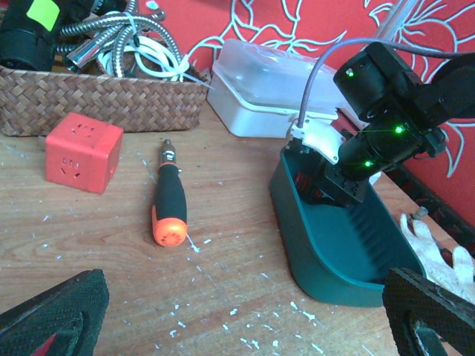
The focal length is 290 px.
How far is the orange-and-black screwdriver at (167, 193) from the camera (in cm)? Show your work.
Physical size ≈ 3.1 cm
Opposite edges: (156, 193), (184, 193)
Apparent size = 184 − 156 = 28 px
Distance = focal length × physical size / apparent size = 290 × 3.1 / 28 = 32.1 cm
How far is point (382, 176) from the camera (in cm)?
67.5
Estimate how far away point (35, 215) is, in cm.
27.6
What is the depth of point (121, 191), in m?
0.340
